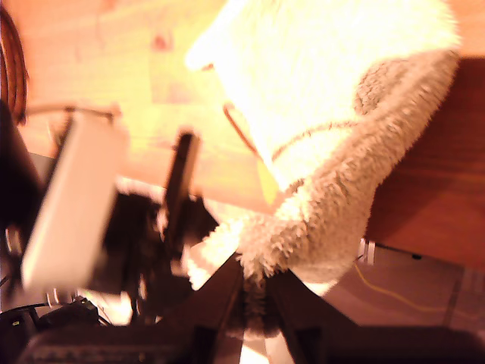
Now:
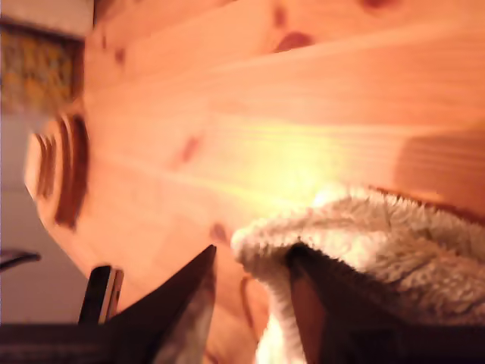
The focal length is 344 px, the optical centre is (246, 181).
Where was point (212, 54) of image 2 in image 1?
out of view
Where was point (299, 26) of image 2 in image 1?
out of view
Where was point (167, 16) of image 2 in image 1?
out of view
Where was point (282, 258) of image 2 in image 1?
moved
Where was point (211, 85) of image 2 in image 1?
out of view
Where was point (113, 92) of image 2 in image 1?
out of view
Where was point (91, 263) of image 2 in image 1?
[50, 141]
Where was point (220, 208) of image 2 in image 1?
[156, 22]
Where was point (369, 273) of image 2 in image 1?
out of view
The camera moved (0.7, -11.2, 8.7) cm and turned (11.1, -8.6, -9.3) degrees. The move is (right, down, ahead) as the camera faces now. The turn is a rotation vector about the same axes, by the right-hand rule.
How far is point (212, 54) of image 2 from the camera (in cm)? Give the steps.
In image 1: out of view, so can't triangulate
Depth by eye ≈ 28.7 cm
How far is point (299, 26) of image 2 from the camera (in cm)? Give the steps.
In image 1: out of view, so can't triangulate
Depth by eye ≈ 21.3 cm
